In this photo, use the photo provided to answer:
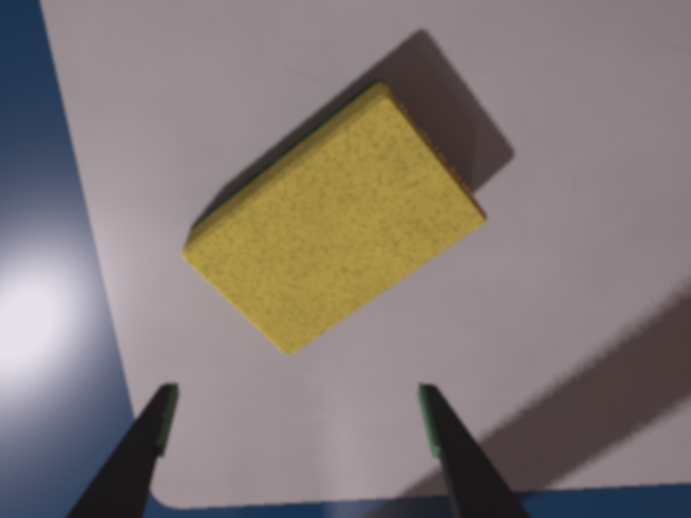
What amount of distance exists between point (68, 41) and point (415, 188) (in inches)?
5.99

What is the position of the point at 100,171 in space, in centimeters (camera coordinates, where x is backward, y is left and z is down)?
(-24.6, 10.8, -3.9)

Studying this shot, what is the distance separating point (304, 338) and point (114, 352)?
0.10 metres

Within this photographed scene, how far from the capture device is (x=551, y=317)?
30.5 centimetres

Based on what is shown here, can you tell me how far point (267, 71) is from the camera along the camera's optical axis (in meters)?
0.23

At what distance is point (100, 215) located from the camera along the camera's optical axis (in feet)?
0.84

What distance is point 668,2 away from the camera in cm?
23.1

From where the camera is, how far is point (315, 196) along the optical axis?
0.23m

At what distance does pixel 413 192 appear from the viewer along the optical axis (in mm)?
235

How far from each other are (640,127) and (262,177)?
16.4 cm

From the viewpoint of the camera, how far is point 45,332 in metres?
0.29

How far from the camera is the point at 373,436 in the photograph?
1.105 ft

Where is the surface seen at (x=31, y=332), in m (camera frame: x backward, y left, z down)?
(-0.287, 0.158, 0.036)

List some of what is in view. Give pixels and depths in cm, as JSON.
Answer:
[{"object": "sponge", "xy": [333, 221], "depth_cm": 23.9}]
